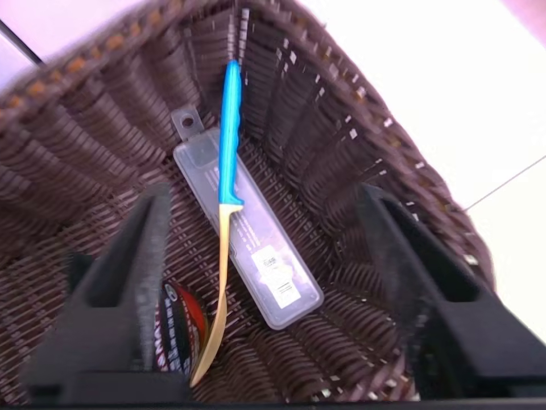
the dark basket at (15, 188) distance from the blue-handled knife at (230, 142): 12.0 cm.
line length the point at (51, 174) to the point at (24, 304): 9.7 cm.
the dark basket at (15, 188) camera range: 18.6 cm.
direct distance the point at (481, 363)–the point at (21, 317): 25.7 cm.
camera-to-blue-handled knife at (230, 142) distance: 19.7 cm.
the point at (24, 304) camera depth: 22.5 cm.
